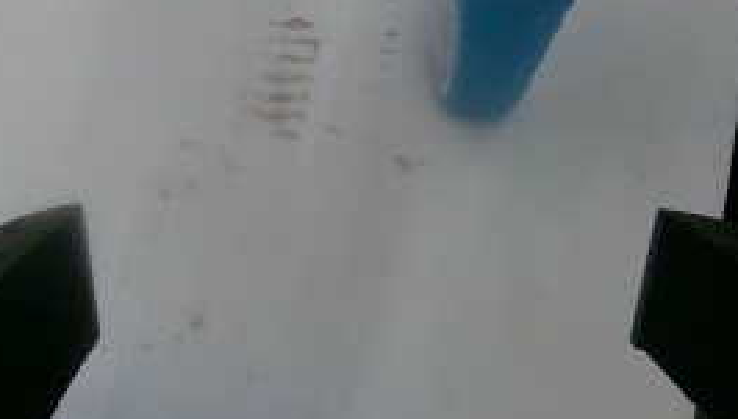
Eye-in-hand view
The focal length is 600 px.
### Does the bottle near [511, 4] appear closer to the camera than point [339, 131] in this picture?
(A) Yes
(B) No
(A) Yes

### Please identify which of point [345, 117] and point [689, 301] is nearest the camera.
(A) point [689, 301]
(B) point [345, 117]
(A) point [689, 301]

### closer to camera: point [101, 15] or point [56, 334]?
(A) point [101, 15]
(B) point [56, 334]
(B) point [56, 334]

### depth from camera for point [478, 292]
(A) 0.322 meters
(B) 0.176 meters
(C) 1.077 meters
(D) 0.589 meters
(A) 0.322 meters

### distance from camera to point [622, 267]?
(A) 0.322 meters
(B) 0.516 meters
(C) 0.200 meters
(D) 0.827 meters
(A) 0.322 meters

